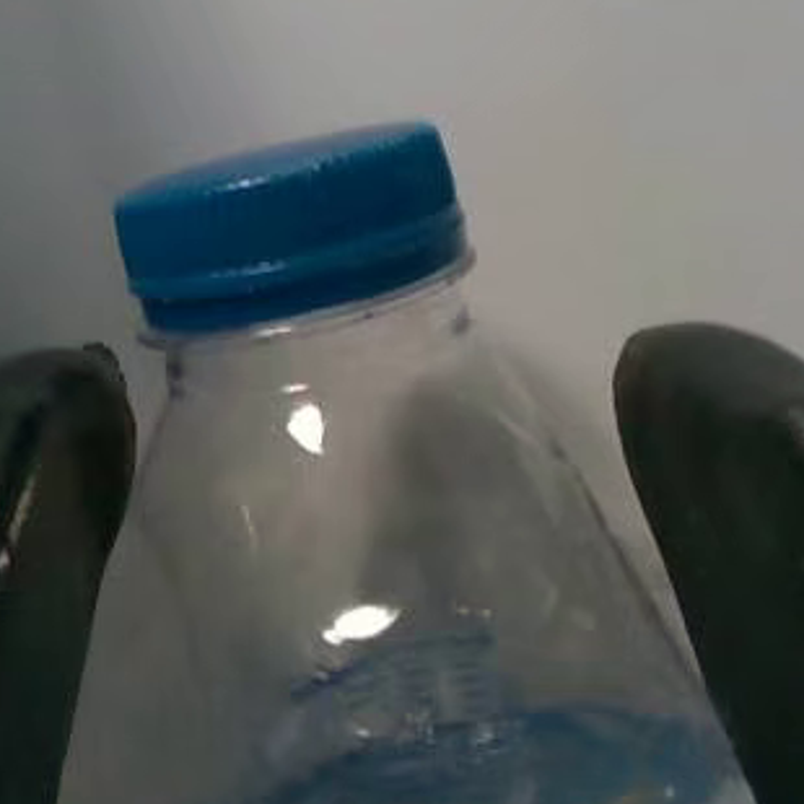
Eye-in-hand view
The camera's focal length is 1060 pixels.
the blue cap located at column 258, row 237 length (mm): 29
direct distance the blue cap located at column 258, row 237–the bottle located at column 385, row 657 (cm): 3.8
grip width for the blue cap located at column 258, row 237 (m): 0.014
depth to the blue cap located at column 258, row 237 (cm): 8.8
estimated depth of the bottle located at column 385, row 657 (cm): 9.2
